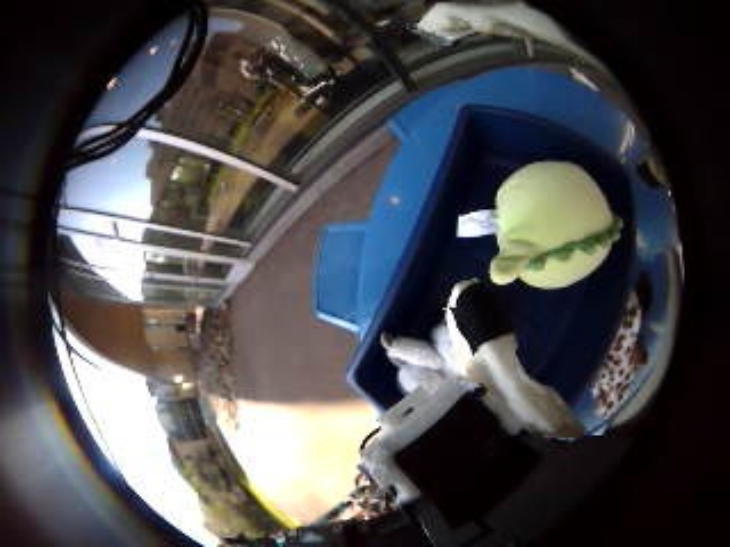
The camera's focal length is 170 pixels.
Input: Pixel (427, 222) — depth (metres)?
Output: Maybe 0.163 metres.
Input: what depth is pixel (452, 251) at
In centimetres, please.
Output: It's about 22.8 centimetres away.
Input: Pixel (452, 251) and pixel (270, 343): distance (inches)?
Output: I'd say 93.5 inches.
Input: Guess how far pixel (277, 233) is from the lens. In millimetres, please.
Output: Approximately 1886 millimetres.
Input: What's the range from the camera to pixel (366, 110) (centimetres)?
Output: It's 109.4 centimetres away.
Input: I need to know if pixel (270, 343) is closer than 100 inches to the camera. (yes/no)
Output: yes
